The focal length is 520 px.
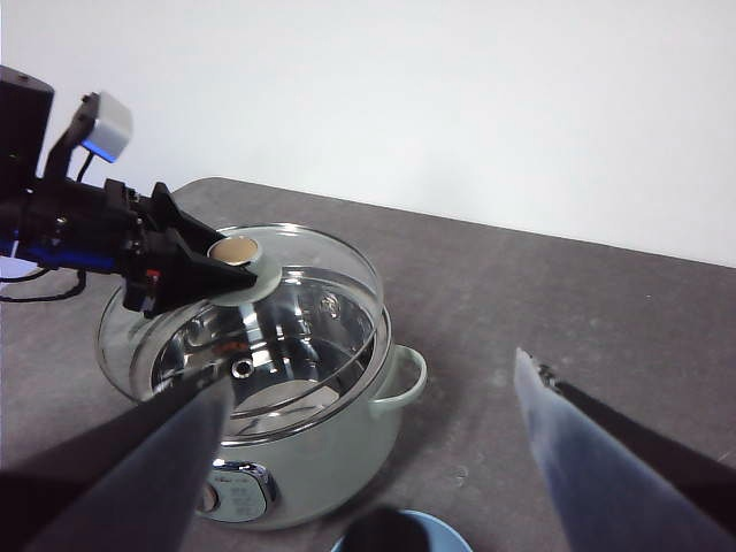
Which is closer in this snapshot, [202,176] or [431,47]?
[431,47]

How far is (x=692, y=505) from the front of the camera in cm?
7.1

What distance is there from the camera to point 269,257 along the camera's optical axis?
0.464m

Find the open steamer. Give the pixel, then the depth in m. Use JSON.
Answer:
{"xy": [332, 459], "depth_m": 0.416}

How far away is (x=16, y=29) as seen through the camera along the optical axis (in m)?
1.074

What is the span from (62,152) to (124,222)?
0.192 ft

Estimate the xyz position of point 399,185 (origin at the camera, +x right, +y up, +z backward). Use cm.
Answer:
(3.9, 15.5, -90.2)

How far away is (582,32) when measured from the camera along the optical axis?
648mm

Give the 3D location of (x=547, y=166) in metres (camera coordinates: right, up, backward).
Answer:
(0.250, 0.159, -0.763)

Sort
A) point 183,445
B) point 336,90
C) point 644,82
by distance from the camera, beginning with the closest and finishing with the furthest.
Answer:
point 183,445
point 644,82
point 336,90

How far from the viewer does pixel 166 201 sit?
1.387 feet

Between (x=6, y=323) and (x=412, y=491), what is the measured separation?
24.83 inches

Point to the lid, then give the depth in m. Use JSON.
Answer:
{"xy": [276, 309], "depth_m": 0.548}

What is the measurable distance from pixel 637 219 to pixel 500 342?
11.61 inches

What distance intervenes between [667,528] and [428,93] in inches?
30.55

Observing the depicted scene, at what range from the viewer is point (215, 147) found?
104.1 cm

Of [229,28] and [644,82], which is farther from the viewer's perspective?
[229,28]

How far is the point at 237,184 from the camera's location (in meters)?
1.066

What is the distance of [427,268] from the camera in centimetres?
77.3
